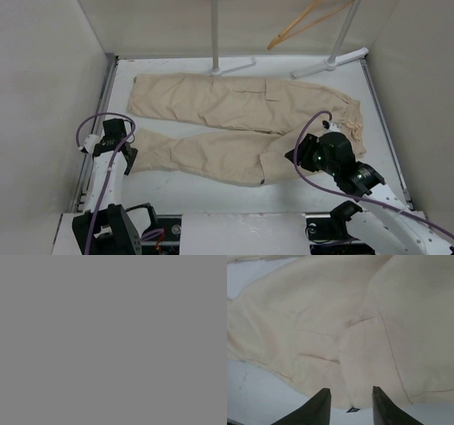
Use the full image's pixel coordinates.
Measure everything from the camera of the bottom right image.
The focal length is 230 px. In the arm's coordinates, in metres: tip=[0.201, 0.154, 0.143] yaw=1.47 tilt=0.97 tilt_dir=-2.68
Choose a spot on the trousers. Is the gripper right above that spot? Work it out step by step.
Trousers: at (432, 310)
Where the gripper would land: (417, 373)
Gap right in the image ≈ 0.017 m
Gap up in the image ≈ 0.061 m
Image right, in the arm's axes = (cos(yaw), sin(yaw)) = (cos(1.47), sin(1.47)) = (0.101, 0.995)
Image up, in the arm's axes = (-sin(yaw), cos(yaw)) = (-0.995, 0.101)
Move = gap right * image right + gap up * image up = 0.017 * (0.101, 0.995) + 0.061 * (-0.995, 0.101) = (-0.059, 0.023) m
Goal = tip + move = (0.201, 0.154) + (-0.059, 0.023) = (0.142, 0.177) m
Distance to move = sqrt((-0.059)^2 + 0.023^2) = 0.063 m
Lined up (within 0.02 m)? 0.063 >= 0.02, so no
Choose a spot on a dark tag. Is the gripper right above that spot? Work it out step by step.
Dark tag: at (353, 409)
Where the gripper would land: (417, 373)
Gap right in the image ≈ -0.082 m
Gap up in the image ≈ -0.052 m
Image right, in the arm's axes = (cos(yaw), sin(yaw)) = (cos(1.47), sin(1.47)) = (0.101, 0.995)
Image up, in the arm's axes = (-sin(yaw), cos(yaw)) = (-0.995, 0.101)
Move = gap right * image right + gap up * image up = -0.082 * (0.101, 0.995) + (-0.052) * (-0.995, 0.101) = (0.043, -0.087) m
Goal = tip + move = (0.201, 0.154) + (0.043, -0.087) = (0.244, 0.067) m
Distance to move = sqrt(0.043^2 + (-0.087)^2) = 0.097 m
Lined up (within 0.02 m)? 0.097 >= 0.02, so no
